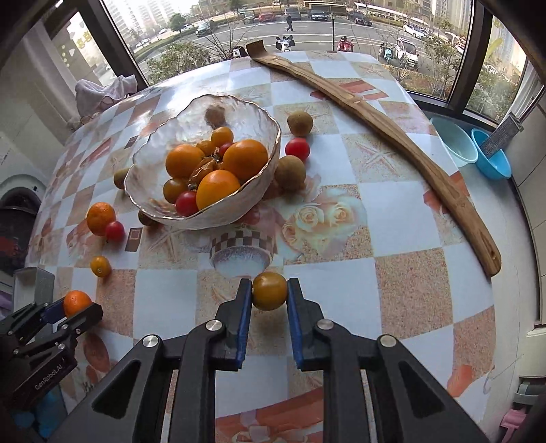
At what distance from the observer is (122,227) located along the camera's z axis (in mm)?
172

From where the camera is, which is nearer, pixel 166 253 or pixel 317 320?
pixel 317 320

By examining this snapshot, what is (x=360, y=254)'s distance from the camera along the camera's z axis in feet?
0.453

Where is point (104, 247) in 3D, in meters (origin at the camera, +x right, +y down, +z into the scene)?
(-0.180, 0.017, 0.179)

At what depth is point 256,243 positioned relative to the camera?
0.154m

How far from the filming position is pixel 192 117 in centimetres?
17.0

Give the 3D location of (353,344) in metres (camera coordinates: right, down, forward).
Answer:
(0.030, 0.039, 0.061)

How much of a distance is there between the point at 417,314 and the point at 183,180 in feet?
0.702

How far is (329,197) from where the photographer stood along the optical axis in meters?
0.159

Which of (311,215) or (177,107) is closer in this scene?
(311,215)

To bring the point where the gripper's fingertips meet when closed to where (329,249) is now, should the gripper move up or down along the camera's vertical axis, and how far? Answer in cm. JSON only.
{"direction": "up", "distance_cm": 2.4}

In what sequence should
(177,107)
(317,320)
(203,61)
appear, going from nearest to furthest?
(317,320) → (177,107) → (203,61)

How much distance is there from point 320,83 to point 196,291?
0.848 ft

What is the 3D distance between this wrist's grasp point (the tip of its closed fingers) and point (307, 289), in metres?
0.026

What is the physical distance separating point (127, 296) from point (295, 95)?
0.945 ft

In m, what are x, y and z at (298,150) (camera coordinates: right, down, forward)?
(0.026, -0.069, 0.164)

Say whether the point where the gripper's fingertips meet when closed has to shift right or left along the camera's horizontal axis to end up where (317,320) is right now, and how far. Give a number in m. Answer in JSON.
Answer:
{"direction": "right", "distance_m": 0.019}

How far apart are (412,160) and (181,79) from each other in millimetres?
390

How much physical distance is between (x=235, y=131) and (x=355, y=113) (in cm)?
12.5

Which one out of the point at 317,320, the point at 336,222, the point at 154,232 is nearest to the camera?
the point at 317,320

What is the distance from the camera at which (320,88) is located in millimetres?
200

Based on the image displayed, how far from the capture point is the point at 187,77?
0.286 meters

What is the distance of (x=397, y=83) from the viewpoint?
0.205 m

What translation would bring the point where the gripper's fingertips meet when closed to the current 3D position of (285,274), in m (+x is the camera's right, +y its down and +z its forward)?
(0.011, -0.008, 0.013)

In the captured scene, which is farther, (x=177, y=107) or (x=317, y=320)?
(x=177, y=107)

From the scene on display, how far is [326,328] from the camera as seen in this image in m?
0.071

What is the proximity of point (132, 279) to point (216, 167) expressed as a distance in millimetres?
125
